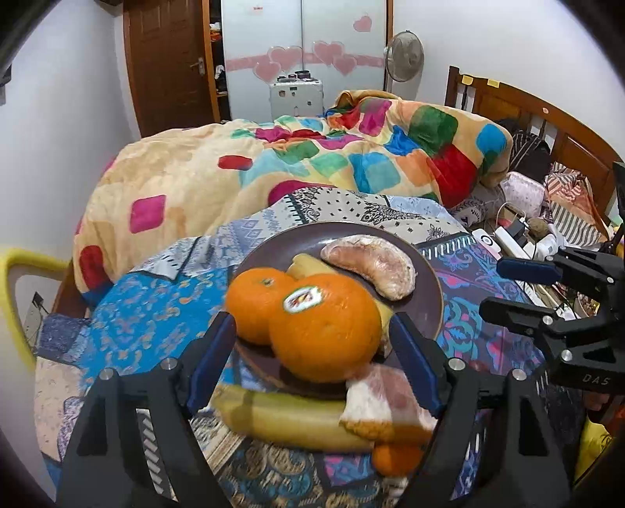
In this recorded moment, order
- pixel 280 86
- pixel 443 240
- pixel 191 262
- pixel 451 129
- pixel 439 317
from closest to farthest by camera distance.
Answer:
pixel 439 317 < pixel 443 240 < pixel 191 262 < pixel 451 129 < pixel 280 86

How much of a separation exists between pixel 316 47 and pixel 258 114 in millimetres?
752

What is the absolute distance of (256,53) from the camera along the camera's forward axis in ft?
4.359

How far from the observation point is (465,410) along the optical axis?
4.9 cm

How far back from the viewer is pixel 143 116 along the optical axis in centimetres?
170.8

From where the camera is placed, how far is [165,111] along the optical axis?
1777 millimetres

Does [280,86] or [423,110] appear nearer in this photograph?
[423,110]

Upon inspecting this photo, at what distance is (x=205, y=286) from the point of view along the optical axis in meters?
0.234

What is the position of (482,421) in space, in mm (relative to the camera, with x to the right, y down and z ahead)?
(137, 136, 120)

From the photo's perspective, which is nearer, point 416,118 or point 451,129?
point 451,129

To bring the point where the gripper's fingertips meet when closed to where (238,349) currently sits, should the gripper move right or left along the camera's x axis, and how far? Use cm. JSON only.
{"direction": "left", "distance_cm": 5.8}

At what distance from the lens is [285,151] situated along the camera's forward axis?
2.020 ft

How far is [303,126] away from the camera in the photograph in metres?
0.860

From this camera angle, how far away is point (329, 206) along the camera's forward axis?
39.4cm

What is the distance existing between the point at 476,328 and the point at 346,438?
163mm

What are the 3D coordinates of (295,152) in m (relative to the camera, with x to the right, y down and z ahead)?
(-0.047, -0.257, 0.586)

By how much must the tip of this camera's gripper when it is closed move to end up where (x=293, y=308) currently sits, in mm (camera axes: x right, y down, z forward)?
(-11, -2, 4)

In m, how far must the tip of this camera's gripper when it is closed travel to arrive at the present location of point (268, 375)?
0.066

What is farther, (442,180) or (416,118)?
(416,118)

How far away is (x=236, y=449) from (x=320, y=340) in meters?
0.113

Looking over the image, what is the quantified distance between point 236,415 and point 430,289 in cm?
19.0

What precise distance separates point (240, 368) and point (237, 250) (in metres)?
0.228

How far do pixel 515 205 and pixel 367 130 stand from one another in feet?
2.080

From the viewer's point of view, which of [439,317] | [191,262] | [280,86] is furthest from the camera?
[280,86]

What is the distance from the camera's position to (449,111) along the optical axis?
0.514 meters

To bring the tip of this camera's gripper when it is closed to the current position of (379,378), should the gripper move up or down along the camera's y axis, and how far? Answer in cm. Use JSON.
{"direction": "down", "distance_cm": 4.1}

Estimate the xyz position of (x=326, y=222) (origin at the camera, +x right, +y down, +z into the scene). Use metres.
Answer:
(0.016, -0.034, 0.282)
